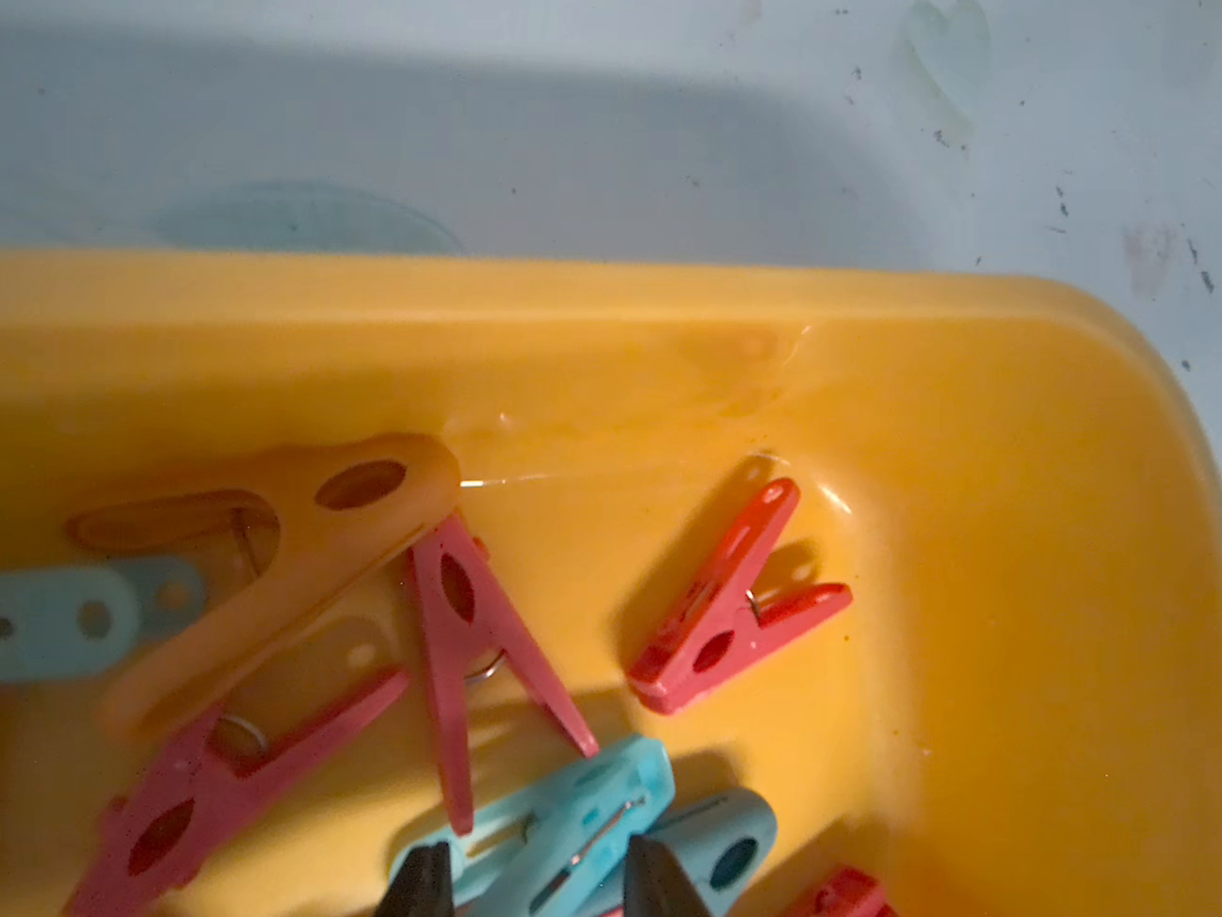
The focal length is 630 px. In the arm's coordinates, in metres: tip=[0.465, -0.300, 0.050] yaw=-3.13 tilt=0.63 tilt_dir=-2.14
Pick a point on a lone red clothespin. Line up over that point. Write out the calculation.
Lone red clothespin: at (731, 604)
Spot straight below the gripper: (480, 778)
Error right in the image ≈ 0.052 m
Error up in the image ≈ 0.030 m
Image right, in the arm's axes = (cos(yaw), sin(yaw)) = (cos(-3.13), sin(-3.13)) = (-1.000, -0.012)
Image up, in the arm's axes = (-sin(yaw), cos(yaw)) = (0.012, -1.000)
Move = error right · image right + error up · image up = 0.052 · (-1.000, -0.012) + 0.030 · (0.012, -1.000) = (-0.052, -0.031) m
Target = tip + move = (0.465, -0.300) + (-0.052, -0.031) = (0.413, -0.331) m
Distance to move = √((-0.052)² + (-0.031)²) = 0.061 m
Lined up to begin with (within 0.02 m)? 0.061 ≥ 0.02, so no
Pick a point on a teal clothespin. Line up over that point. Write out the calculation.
Teal clothespin: at (592, 797)
Spot straight below the gripper: (480, 778)
Error right in the image ≈ 0.020 m
Error up in the image ≈ -0.003 m
Image right, in the arm's axes = (cos(yaw), sin(yaw)) = (cos(-3.13), sin(-3.13)) = (-1.000, -0.012)
Image up, in the arm's axes = (-sin(yaw), cos(yaw)) = (0.012, -1.000)
Move = error right · image right + error up · image up = 0.020 · (-1.000, -0.012) + (-0.003) · (0.012, -1.000) = (-0.020, 0.003) m
Target = tip + move = (0.465, -0.300) + (-0.020, 0.003) = (0.445, -0.297) m
Distance to move = √((-0.020)² + 0.003²) = 0.02022 m
Lined up to begin with (within 0.02 m)? 0.02022 ≥ 0.02, so no
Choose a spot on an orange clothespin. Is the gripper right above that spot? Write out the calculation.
Orange clothespin: at (290, 575)
Spot straight below the gripper: (480, 778)
Error right in the image ≈ -0.036 m
Error up in the image ≈ 0.039 m
Image right, in the arm's axes = (cos(yaw), sin(yaw)) = (cos(-3.13), sin(-3.13)) = (-1.000, -0.012)
Image up, in the arm's axes = (-sin(yaw), cos(yaw)) = (0.012, -1.000)
Move = error right · image right + error up · image up = -0.036 · (-1.000, -0.012) + 0.039 · (0.012, -1.000) = (0.036, -0.039) m
Target = tip + move = (0.465, -0.300) + (0.036, -0.039) = (0.501, -0.339) m
Distance to move = √(0.036² + (-0.039)²) = 0.053 m
Lined up (within 0.02 m)? 0.053 ≥ 0.02, so no
